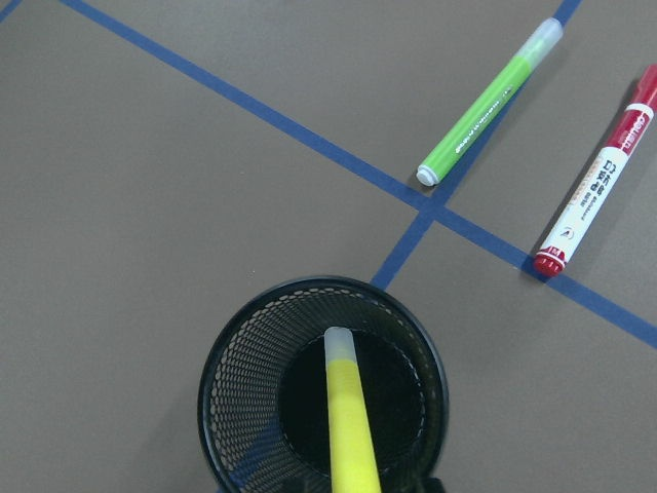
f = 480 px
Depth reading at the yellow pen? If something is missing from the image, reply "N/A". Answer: 17.8 cm
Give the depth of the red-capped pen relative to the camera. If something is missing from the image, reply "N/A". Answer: 26.0 cm
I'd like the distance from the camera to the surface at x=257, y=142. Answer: 31.9 cm
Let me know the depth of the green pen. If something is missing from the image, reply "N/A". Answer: 28.6 cm
